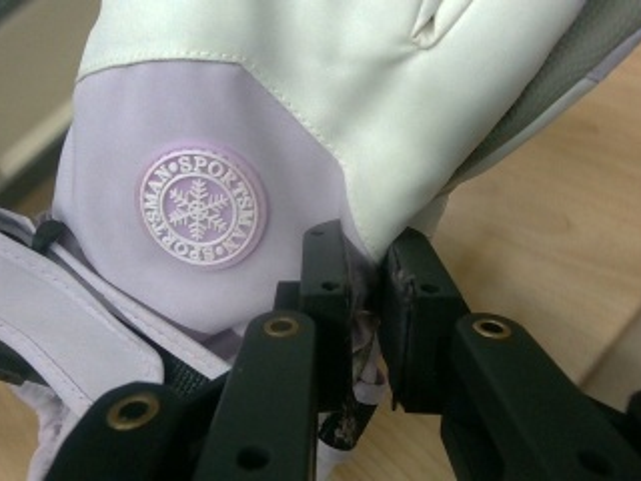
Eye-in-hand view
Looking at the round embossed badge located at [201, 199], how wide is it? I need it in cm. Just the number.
2.8
